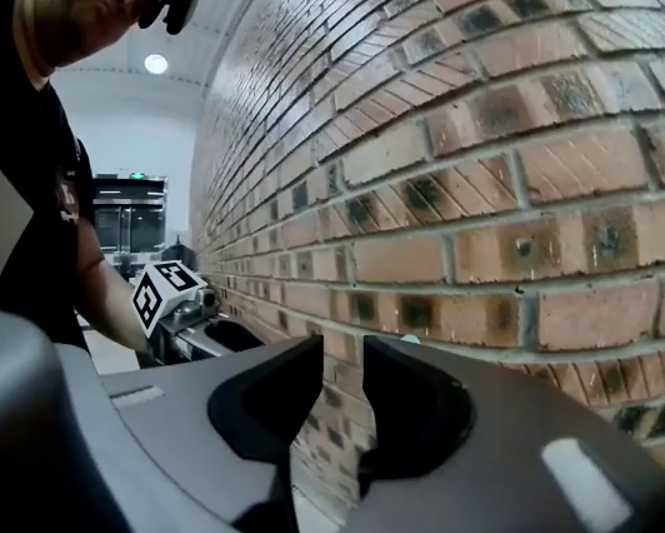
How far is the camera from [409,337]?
7.57 inches

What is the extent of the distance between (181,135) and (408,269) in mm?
5655

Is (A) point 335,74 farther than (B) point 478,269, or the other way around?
(A) point 335,74

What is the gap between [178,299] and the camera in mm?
196

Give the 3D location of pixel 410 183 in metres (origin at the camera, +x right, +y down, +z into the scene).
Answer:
(0.079, -0.084, 0.171)

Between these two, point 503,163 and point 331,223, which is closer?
point 503,163

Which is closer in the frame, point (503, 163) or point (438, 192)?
point (503, 163)

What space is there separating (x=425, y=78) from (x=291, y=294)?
0.391 metres

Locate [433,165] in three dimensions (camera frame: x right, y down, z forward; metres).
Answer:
(0.096, -0.095, 0.150)

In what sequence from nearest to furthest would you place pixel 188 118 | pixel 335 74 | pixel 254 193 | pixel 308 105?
pixel 335 74, pixel 308 105, pixel 254 193, pixel 188 118

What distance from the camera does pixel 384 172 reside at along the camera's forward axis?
0.190m

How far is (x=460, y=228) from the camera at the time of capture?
0.472 feet

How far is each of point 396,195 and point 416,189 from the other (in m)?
0.023

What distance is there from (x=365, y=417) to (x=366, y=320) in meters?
0.171

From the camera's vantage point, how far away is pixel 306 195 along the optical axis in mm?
299

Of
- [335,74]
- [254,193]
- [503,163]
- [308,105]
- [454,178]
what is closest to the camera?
[503,163]

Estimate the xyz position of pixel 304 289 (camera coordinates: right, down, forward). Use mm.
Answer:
(-49, 41, 332)

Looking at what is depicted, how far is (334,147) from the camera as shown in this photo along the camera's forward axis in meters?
0.240

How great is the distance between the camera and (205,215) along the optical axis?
1.260 metres

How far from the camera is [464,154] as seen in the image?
0.418 ft

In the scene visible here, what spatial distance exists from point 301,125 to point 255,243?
312 mm

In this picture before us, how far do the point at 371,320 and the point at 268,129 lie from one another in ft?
1.632

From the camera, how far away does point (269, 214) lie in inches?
16.24
